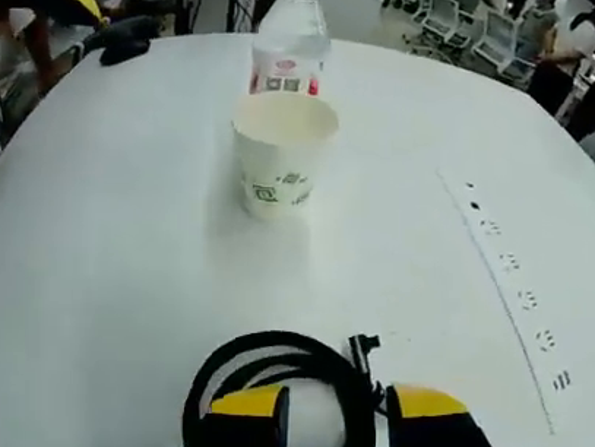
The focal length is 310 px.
**Let me know the depth of the spot at pixel (119, 145). I need it in m. Just the number.**
0.294

**Give me the depth of the spot at pixel (212, 276). I need it in m. Just the number.**
0.211

**The spot at pixel (86, 276) — depth (m)? Just the number.**
0.196

**i need the depth for the spot at pixel (475, 250)
I need it in m. Just the number.**
0.256

**Say the depth of the spot at pixel (341, 100). I need it in m. Just the number.**
0.402

**Does the gap between the lens and the spot at pixel (372, 133) exceed 0.7 m?**
Nope.

